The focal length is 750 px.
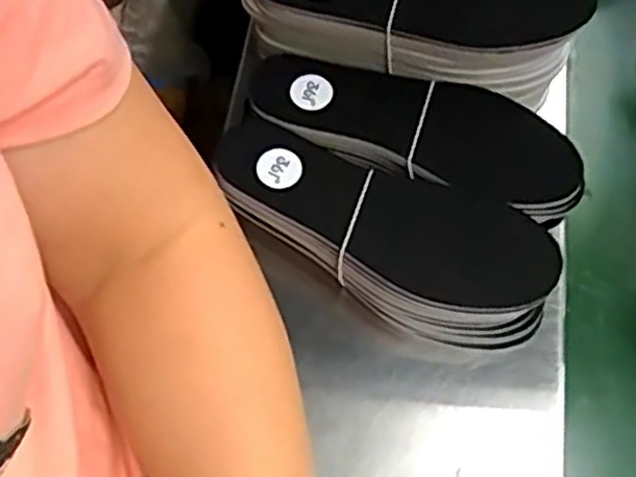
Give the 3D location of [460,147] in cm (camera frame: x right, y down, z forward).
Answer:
(8.6, -5.5, 45.9)

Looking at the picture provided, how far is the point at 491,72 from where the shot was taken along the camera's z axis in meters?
0.474

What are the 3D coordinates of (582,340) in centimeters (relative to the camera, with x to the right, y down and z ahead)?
(17.0, 6.6, 48.8)

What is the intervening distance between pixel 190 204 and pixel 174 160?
1.7 centimetres

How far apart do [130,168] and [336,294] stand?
254 mm

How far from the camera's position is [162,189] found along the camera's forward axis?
26.8 centimetres

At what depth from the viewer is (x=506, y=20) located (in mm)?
462

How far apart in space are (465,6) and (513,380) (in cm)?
23.0

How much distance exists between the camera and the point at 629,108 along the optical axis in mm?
588

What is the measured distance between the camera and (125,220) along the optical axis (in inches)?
10.44

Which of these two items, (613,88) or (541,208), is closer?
(541,208)

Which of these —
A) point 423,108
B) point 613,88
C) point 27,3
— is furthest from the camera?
point 613,88

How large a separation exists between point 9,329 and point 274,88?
376mm

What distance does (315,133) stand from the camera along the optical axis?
0.470 meters

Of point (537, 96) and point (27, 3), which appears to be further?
point (537, 96)

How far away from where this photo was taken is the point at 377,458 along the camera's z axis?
1.407 feet

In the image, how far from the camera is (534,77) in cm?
48.4

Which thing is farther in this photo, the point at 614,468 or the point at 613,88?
the point at 613,88

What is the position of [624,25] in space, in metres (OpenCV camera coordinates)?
(0.244, -0.170, 0.607)

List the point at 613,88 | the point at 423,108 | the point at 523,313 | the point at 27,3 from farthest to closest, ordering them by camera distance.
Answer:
the point at 613,88 > the point at 423,108 > the point at 523,313 > the point at 27,3

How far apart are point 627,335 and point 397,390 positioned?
0.526 ft

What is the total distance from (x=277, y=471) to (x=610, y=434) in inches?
10.72

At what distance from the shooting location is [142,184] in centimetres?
26.3
